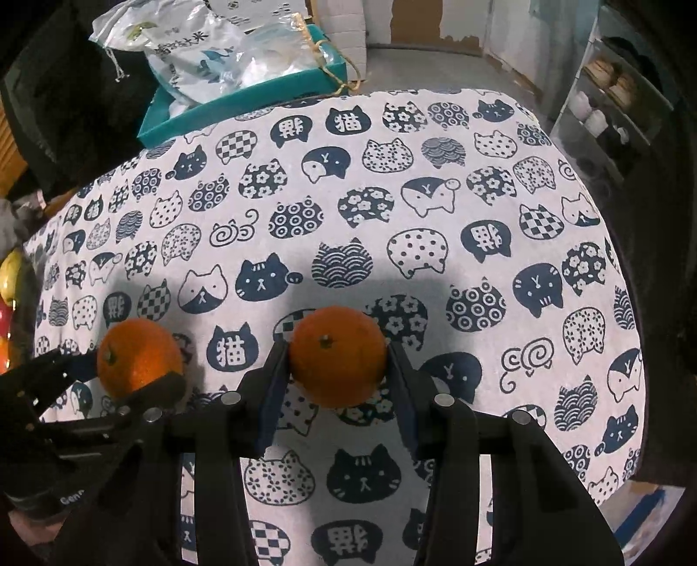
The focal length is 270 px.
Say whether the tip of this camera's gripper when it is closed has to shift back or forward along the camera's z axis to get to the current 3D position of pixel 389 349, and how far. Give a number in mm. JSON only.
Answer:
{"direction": "back", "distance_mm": 21}

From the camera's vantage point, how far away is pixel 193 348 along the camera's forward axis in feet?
0.55

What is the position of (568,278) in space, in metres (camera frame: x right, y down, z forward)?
(0.163, -0.002, 0.137)

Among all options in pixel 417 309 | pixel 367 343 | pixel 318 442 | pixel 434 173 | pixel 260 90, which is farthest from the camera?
pixel 260 90

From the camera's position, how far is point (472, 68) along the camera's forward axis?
0.93 meters

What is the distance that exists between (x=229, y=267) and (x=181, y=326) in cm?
5.8

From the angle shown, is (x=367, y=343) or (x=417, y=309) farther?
(x=417, y=309)

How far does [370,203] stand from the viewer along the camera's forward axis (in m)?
0.19

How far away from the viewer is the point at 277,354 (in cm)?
10.4

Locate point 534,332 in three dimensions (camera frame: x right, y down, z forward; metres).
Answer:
(0.126, 0.033, 0.136)

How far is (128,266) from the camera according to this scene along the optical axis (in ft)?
0.63

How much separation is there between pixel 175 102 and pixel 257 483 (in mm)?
612

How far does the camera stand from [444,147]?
0.20 meters

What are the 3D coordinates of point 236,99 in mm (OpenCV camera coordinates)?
(-147, -266, 307)

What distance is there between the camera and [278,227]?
193mm

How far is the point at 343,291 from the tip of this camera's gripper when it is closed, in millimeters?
52

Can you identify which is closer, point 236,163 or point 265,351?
point 265,351

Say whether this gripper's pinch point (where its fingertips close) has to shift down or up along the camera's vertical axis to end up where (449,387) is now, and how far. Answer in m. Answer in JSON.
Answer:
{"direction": "down", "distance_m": 0.025}

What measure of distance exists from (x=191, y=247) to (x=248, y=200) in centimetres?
6.1

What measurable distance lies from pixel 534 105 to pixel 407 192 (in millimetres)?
1323

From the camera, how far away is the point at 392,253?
0.580 ft

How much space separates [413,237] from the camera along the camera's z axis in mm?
178

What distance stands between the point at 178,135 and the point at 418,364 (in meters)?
0.45

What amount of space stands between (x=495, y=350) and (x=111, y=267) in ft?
1.06

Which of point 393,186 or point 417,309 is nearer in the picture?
point 417,309

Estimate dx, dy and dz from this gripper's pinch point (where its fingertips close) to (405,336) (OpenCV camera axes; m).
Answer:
(0.040, -0.004, 0.026)

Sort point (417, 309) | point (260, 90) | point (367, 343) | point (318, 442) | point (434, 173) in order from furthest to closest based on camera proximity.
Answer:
point (260, 90), point (434, 173), point (417, 309), point (318, 442), point (367, 343)
